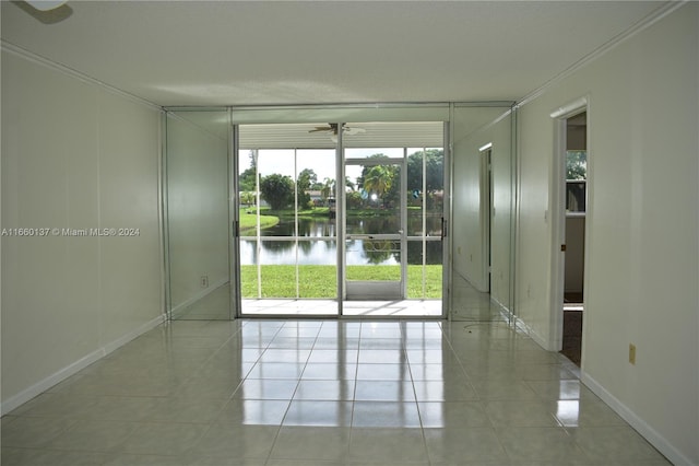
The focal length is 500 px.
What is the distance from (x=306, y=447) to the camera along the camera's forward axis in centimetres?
276

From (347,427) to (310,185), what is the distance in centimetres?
330

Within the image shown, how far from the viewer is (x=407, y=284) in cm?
618

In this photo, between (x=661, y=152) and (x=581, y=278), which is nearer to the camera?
(x=661, y=152)

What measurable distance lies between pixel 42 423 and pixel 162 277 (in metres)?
2.60

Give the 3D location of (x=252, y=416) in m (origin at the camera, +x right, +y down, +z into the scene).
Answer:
(-0.61, 1.15, 3.16)

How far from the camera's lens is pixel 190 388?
3.62 m

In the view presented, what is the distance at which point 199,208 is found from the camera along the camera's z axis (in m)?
5.66

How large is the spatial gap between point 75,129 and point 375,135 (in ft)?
9.88

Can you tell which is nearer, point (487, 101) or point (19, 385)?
point (19, 385)

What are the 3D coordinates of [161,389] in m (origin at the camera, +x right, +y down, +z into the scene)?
(-1.35, 1.12, 3.60)

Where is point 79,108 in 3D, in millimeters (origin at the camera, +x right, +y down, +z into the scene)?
(-2122, -973, 3939)

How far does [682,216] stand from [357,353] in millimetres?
2764

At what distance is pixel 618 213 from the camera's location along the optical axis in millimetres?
3145

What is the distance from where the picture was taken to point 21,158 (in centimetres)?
326

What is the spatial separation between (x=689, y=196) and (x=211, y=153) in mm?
4581

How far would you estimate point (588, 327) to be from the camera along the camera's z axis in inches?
144

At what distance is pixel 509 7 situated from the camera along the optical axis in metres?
2.68

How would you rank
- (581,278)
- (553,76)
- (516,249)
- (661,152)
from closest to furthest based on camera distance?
(661,152), (553,76), (516,249), (581,278)

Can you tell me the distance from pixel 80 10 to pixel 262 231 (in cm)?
350

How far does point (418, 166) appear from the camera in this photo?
18.7 ft

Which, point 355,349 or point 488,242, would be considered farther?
point 488,242

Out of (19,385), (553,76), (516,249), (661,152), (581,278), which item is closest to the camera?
(661,152)
